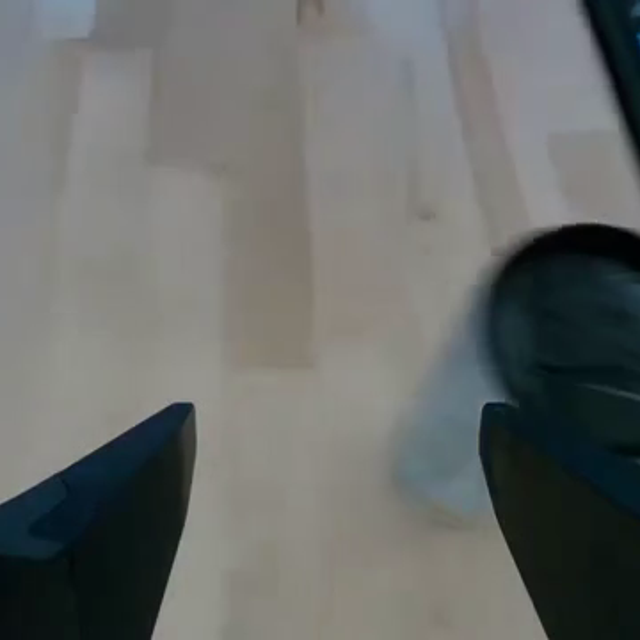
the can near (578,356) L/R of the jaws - Right.
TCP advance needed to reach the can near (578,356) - 1.4 centimetres.
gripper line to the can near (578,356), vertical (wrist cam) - Up: 0.9 centimetres.
